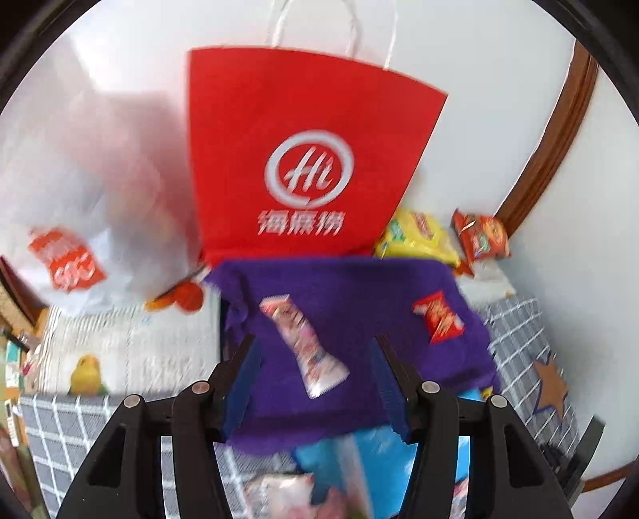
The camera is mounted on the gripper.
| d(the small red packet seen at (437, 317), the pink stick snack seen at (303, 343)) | 18.6 cm. |
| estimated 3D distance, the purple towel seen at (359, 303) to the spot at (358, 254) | 6.6 cm. |
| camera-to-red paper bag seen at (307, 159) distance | 20.9 cm. |
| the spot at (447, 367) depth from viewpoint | 27.1 cm. |
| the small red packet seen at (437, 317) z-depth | 30.0 cm. |
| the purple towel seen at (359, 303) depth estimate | 31.8 cm. |
